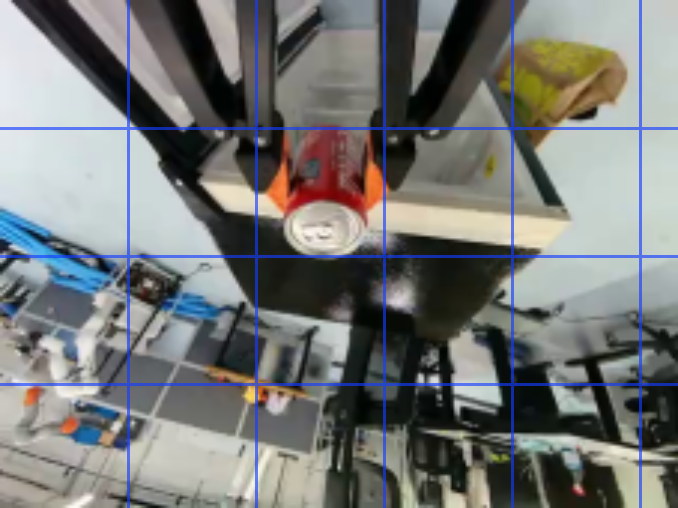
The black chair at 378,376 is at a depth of 0.709 metres.
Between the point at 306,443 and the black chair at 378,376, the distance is 2.823 metres.
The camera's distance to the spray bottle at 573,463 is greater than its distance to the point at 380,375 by 0.836 metres.
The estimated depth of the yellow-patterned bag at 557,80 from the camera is 0.639 metres.
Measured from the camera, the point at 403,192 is 0.294 metres away.
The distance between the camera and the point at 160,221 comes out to 1.944 metres.
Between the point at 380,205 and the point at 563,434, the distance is 1.825 metres.
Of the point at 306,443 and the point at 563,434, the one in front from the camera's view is the point at 563,434.
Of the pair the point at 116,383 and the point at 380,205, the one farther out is the point at 116,383.
